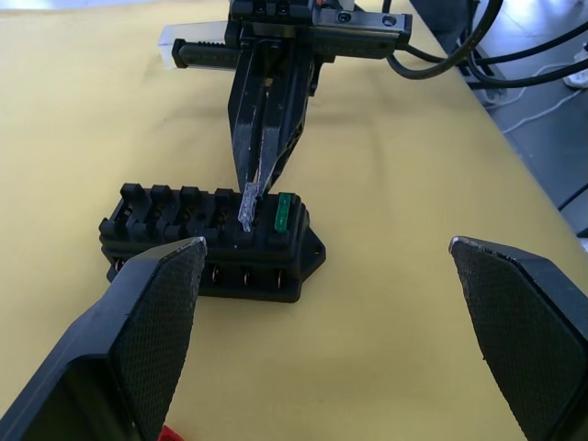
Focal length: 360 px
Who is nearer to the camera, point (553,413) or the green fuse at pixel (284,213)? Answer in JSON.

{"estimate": "point (553,413)"}

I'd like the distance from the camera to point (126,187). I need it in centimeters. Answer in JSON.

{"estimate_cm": 17.5}

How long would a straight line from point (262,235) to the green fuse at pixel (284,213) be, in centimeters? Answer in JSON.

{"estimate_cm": 1.4}

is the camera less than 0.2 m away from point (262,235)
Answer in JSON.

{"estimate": true}

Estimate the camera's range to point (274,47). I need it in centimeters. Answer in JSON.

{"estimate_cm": 17.9}

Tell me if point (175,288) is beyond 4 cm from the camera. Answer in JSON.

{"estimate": true}

